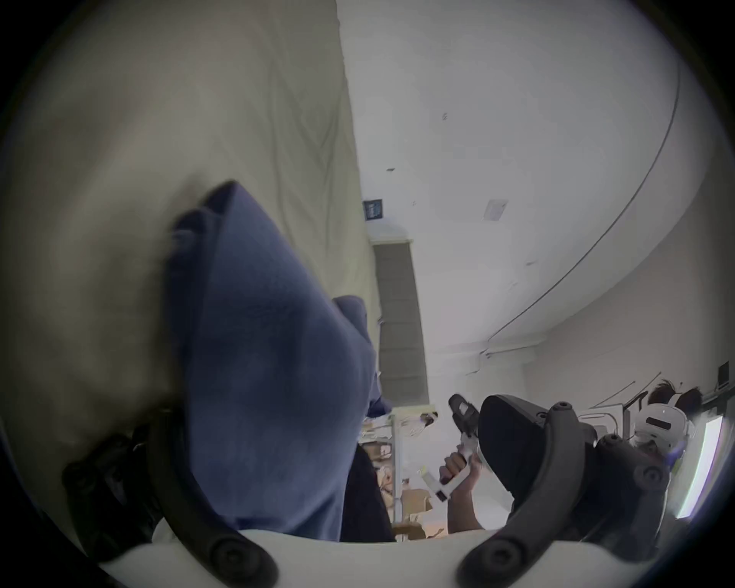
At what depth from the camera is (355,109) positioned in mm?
776

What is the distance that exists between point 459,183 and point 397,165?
0.417 m

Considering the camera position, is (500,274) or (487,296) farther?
(487,296)

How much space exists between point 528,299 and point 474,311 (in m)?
0.895

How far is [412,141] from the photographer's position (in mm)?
939

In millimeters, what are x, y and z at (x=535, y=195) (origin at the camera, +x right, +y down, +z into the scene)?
(1216, -726, 1166)

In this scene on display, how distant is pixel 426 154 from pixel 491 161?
414 millimetres

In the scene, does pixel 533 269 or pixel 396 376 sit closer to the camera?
pixel 396 376

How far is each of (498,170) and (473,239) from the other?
65.5 cm

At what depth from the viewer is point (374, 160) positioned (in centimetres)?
104.6

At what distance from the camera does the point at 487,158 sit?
987 mm

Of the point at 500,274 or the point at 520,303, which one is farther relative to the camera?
the point at 520,303

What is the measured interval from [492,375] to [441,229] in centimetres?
390.7

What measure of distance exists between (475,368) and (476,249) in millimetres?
3271

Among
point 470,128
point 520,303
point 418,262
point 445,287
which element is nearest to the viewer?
point 470,128

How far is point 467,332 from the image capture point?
145.99 inches

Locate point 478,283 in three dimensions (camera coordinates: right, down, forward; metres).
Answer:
(1.249, -0.124, 2.256)

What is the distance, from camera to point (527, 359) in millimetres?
4112

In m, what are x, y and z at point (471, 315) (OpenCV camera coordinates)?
(1.566, 0.315, 3.055)

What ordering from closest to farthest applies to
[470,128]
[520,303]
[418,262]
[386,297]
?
[470,128] → [386,297] → [418,262] → [520,303]

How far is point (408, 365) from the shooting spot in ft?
3.865

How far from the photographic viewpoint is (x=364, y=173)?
111.6 centimetres

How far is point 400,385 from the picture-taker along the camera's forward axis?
1.116m
